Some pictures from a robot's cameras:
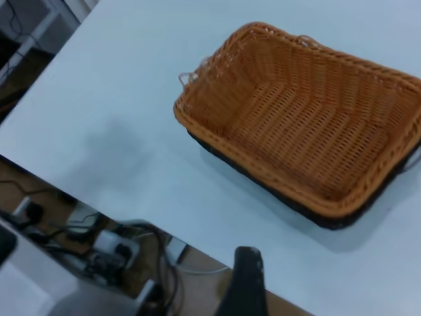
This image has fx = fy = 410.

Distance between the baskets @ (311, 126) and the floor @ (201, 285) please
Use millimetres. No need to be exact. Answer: 1028
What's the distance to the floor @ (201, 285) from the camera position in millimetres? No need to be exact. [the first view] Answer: 1500
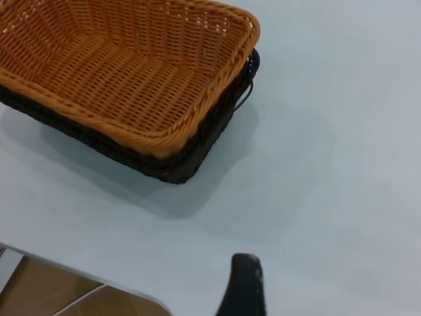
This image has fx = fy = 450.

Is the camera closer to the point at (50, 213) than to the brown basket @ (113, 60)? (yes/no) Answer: yes
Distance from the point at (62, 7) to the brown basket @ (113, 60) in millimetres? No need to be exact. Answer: 96
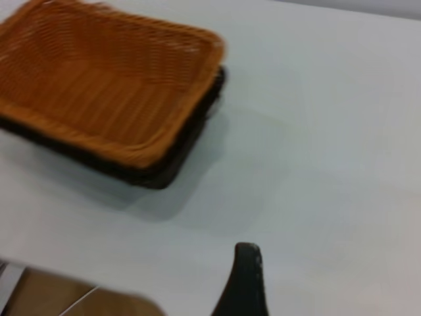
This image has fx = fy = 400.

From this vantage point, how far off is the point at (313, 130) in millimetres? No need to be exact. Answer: 557
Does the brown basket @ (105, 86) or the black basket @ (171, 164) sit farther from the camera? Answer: brown basket
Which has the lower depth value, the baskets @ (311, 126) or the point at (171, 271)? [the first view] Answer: baskets @ (311, 126)
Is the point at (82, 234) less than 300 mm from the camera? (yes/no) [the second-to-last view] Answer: no
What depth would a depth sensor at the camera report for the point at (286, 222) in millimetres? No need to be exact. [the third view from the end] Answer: 586
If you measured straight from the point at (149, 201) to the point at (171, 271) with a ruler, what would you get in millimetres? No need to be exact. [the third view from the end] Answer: 952
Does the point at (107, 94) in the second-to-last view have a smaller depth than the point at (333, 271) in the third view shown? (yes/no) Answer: no
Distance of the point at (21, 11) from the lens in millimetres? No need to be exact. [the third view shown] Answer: 562
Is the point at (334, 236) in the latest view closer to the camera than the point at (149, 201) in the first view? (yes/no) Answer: yes
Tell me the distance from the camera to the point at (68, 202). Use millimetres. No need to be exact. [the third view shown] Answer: 516
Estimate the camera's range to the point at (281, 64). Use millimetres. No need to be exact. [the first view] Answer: 646
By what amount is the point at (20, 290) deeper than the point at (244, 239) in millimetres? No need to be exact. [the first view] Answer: 398
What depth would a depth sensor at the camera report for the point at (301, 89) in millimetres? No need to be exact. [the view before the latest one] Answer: 594
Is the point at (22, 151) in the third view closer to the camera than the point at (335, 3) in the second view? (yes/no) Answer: yes
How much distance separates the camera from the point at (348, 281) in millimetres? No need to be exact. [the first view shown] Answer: 526
